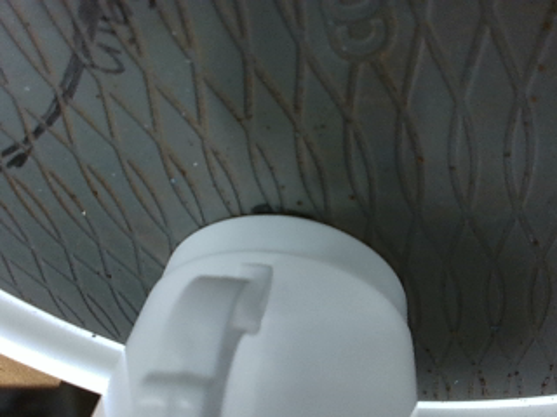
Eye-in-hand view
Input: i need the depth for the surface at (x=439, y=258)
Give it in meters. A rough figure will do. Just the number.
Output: 0.12
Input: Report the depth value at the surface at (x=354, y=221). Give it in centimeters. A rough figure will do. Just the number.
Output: 12
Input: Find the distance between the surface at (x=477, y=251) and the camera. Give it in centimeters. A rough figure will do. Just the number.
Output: 12
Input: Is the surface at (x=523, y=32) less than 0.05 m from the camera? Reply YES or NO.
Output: NO.
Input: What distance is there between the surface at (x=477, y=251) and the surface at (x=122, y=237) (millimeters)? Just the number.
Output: 86
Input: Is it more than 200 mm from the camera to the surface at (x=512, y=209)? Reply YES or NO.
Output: NO.
